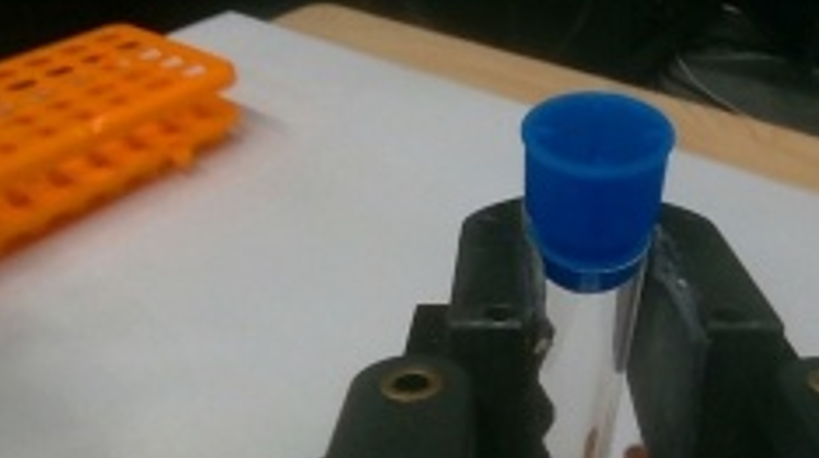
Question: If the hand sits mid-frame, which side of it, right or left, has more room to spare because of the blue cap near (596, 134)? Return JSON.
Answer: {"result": "left"}

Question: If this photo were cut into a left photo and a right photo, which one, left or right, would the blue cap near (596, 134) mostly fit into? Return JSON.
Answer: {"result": "right"}

